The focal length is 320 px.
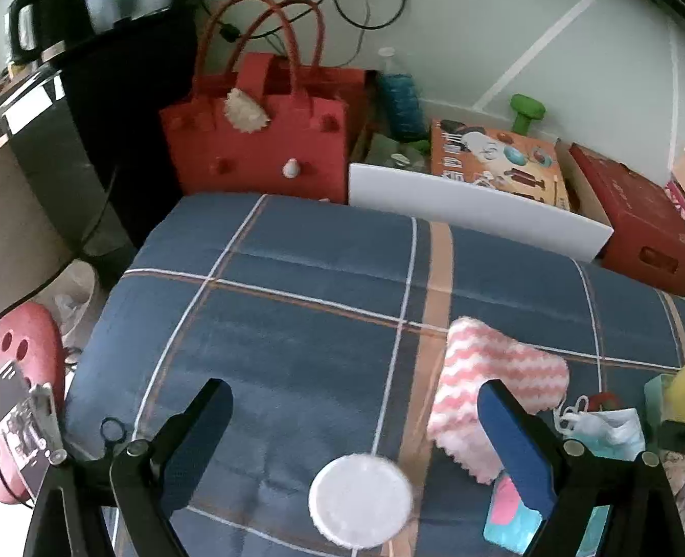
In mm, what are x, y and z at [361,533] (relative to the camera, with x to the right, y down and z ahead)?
(8, 119, 111)

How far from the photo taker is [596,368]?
0.25 meters

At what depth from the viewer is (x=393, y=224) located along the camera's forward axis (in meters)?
0.37

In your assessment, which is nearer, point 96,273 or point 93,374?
point 93,374

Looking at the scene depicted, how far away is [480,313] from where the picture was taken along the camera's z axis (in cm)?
29.6

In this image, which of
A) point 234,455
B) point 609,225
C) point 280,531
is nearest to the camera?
point 280,531

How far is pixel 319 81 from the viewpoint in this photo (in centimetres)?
38.8

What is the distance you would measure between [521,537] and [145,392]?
314mm

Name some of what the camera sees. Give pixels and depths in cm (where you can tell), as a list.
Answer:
- orange toy box [498,164]: 42.8 cm
- white bottle [361,500]: 12.2 cm
- zigzag cloth [475,370]: 20.9 cm
- white board [477,210]: 38.6 cm
- pink stool [41,337]
- red carton [636,215]

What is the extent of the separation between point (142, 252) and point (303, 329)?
0.25 meters

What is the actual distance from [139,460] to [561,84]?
773 mm

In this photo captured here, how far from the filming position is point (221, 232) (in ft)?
1.18

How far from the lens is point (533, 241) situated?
39.0 cm

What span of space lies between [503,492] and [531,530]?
6.0 centimetres

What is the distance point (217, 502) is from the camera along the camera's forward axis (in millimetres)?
187

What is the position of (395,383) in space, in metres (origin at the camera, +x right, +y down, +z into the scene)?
(0.045, 0.088, 0.253)

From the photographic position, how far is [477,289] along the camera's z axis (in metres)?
0.31

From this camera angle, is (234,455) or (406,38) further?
(406,38)
